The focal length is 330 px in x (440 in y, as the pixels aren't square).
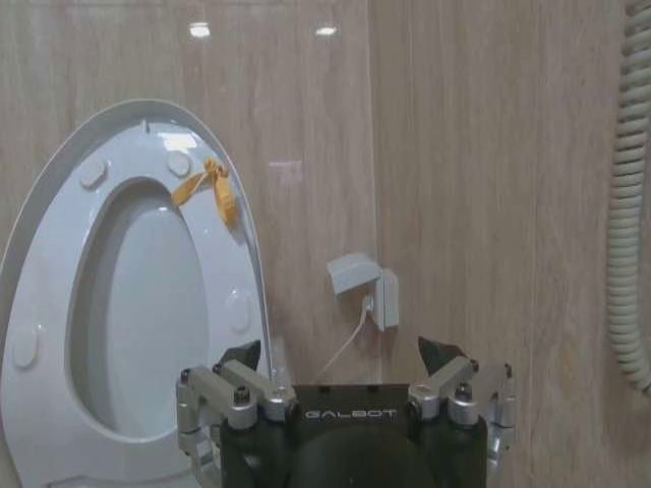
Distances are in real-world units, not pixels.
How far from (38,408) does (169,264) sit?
8.37 inches

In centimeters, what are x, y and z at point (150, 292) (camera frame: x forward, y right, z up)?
(51.6, -28.7, -5.5)

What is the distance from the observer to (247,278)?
486 millimetres

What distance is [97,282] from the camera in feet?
1.586

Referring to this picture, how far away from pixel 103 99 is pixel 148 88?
0.311 feet

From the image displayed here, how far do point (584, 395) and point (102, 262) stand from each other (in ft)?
2.011

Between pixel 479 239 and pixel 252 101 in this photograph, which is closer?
pixel 479 239

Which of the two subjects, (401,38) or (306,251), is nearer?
(401,38)

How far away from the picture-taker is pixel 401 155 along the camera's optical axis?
659 millimetres

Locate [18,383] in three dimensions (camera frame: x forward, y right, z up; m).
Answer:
(0.420, -0.408, -0.136)

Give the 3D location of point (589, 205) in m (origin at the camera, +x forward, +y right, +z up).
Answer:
(0.267, 0.215, 0.025)

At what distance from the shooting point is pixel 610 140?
246 millimetres

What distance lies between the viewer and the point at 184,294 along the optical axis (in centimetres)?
52.3

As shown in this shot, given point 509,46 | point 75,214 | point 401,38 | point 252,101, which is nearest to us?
point 509,46

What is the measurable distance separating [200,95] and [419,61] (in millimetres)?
482

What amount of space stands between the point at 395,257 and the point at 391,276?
0.034 m

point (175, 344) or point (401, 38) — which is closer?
point (175, 344)

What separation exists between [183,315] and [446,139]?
0.457 m

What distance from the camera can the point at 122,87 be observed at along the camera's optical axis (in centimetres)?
70.8

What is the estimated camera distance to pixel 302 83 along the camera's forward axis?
765 millimetres

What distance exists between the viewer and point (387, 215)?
2.533 feet

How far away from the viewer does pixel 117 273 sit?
507 millimetres

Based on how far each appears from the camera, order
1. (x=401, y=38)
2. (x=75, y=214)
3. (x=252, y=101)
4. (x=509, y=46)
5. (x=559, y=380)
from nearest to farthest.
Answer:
(x=559, y=380) → (x=509, y=46) → (x=75, y=214) → (x=401, y=38) → (x=252, y=101)
